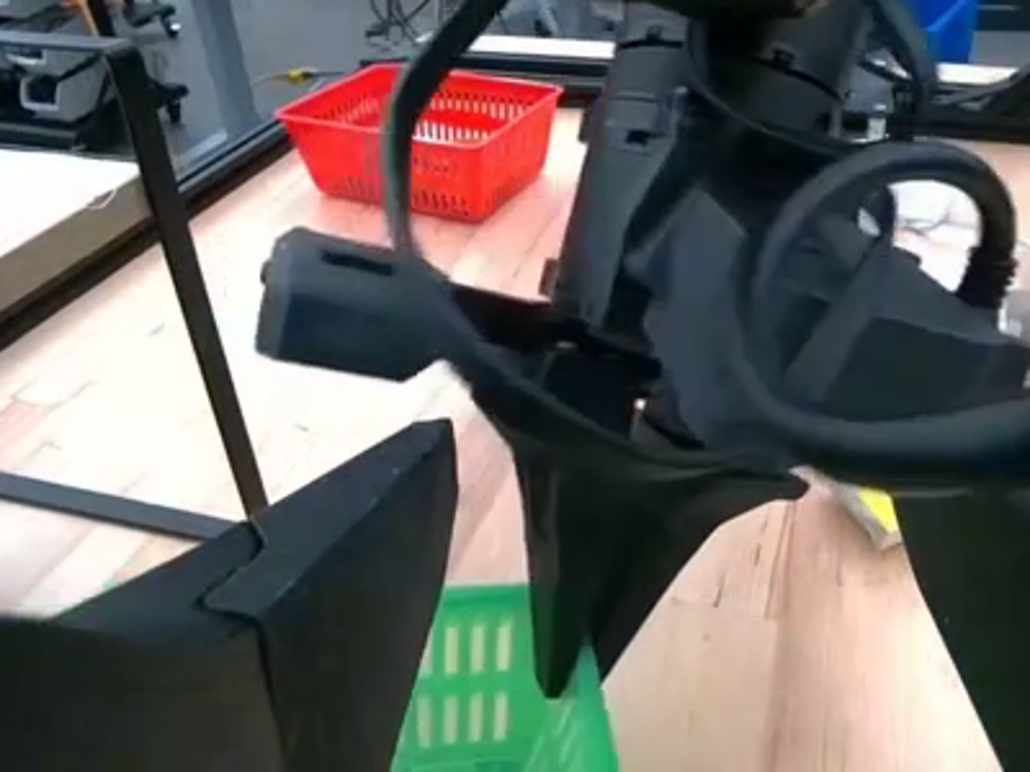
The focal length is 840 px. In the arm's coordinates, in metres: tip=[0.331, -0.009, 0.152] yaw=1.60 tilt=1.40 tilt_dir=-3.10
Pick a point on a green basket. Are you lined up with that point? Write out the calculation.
Green basket: pixel (475, 652)
Spot straight below the gripper: below the image
Gap right in the image ~ -0.046 m
Gap up in the image ~ 0.056 m
Image right, in the arm's axes = (cos(yaw), sin(yaw)) = (cos(1.60), sin(1.60)) = (-0.029, 1.000)
Image up, in the arm's axes = (-sin(yaw), cos(yaw)) = (-1.000, -0.029)
Move = gap right * image right + gap up * image up = -0.046 * (-0.029, 1.000) + 0.056 * (-1.000, -0.029) = (-0.055, -0.048) m
Target = tip + move = (0.331, -0.009) + (-0.055, -0.048) = (0.276, -0.057) m
Length of the move = sqrt((-0.055)**2 + (-0.048)**2) = 0.073 m
Lined up (within 0.02 m)? 0.073 >= 0.02, so no
